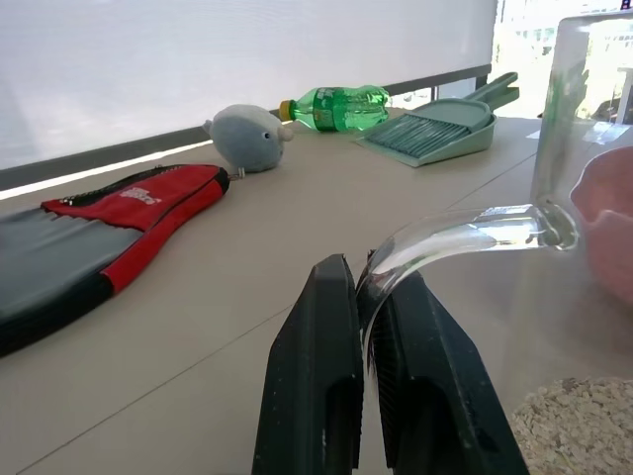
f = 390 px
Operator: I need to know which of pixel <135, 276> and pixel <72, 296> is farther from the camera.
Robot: Farther: pixel <135, 276>
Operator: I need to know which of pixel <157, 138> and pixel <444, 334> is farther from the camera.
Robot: Farther: pixel <157, 138>
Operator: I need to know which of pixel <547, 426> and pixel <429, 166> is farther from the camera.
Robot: Farther: pixel <429, 166>
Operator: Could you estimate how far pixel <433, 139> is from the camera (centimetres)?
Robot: It's 44.3 cm away.
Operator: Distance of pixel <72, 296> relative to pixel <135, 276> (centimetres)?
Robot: 4.2 cm
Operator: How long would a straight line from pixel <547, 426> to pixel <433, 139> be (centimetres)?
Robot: About 36.8 cm.
